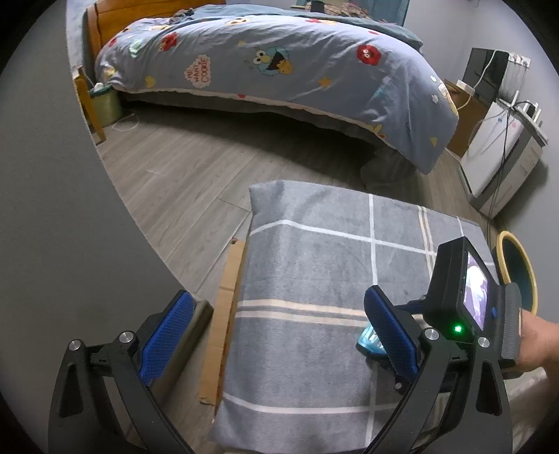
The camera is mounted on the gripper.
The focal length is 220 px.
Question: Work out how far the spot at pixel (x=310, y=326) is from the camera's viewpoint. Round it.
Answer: It's 24 cm away.

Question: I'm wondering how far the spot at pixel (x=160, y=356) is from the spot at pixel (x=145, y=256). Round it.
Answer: Straight line: 16 cm.

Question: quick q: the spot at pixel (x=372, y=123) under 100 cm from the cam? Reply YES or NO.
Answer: YES

